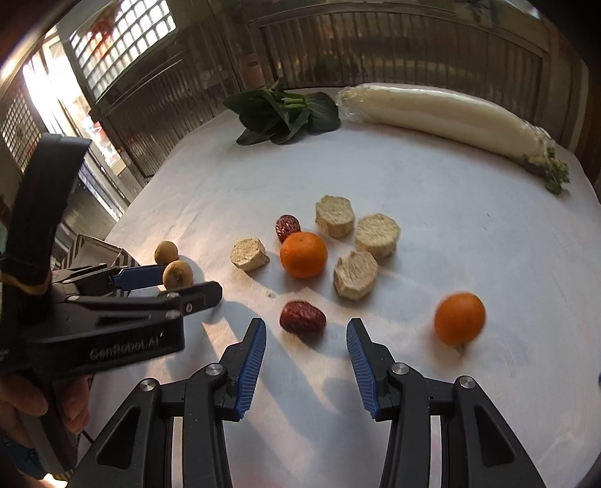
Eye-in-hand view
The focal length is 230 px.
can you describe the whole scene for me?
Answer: various bits of food are spread out on a white table, with greens and a long white vegetable toward the back. two dark gripper jaws come in from the bottom, and another black device held by a hand is on the left. behind the table there are metal railings or chair backs, with bright light coming in at the upper left.
How far away does the spot at (260, 222) sit from the point where this was shot? (Unit: cm) Roughly is fine.
Answer: 20
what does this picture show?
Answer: a black gripper reaches over a white table with small oranges, red dates, pale dried chunks, leafy greens and a long white wrapped vegetable on it.
depth from camera for the larger orange located at (303, 254)
(Unit: cm) Roughly is fine.
Answer: 15
How much greater is the camera distance to the spot at (246, 112) than to the red date located at (302, 316)? (Unit: cm) Roughly is fine.
Answer: 16
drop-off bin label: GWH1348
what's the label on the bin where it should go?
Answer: the drop-off bin's label is GWH1348.
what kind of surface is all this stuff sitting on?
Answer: a white-covered table
